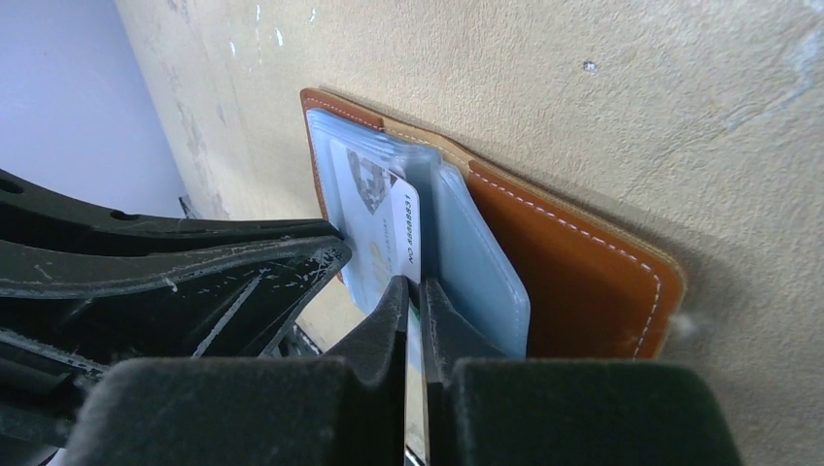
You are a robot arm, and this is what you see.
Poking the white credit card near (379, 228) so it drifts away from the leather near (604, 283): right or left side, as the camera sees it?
right
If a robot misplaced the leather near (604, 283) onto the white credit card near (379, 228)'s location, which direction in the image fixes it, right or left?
right
